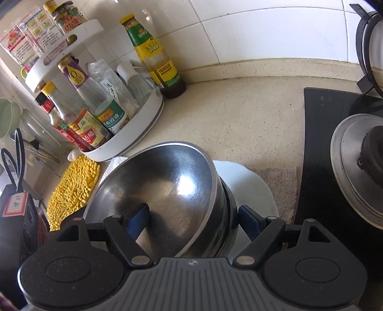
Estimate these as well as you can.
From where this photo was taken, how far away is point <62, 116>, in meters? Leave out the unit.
0.319

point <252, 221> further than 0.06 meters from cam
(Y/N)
Y

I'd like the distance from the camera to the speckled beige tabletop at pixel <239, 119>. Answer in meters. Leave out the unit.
0.326

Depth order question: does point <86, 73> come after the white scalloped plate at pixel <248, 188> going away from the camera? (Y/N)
Y

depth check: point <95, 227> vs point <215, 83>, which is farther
point <215, 83>

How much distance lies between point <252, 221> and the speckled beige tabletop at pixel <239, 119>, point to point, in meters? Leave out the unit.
0.259

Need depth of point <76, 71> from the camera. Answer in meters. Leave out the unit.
0.271

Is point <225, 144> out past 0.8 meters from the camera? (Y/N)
N

